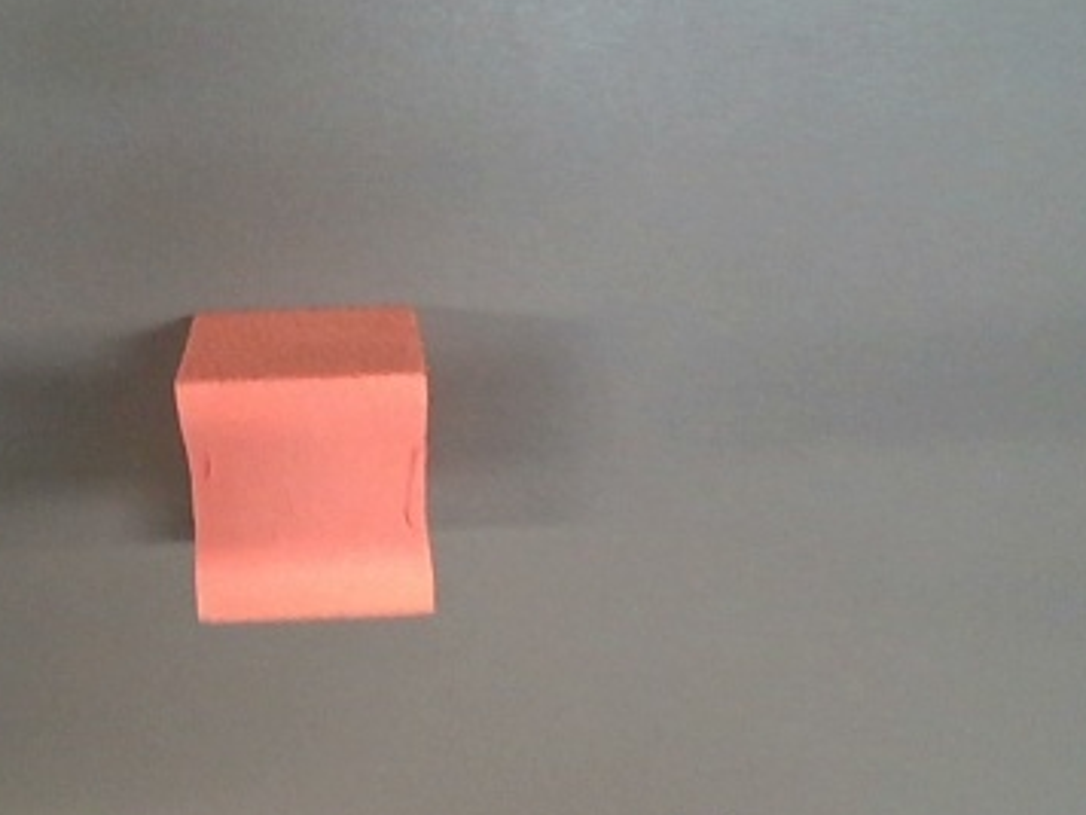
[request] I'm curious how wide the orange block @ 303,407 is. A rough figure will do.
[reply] roughly 56 millimetres
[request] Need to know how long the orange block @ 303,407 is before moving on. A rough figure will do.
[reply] It comes to about 80 millimetres.
